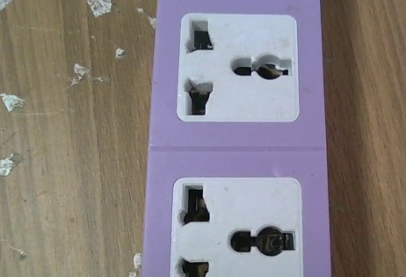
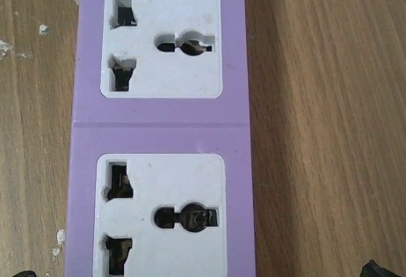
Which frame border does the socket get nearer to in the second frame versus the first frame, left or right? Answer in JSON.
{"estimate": "left"}
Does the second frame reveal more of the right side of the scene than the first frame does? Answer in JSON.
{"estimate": "yes"}
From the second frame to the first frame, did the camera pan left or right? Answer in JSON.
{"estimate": "left"}
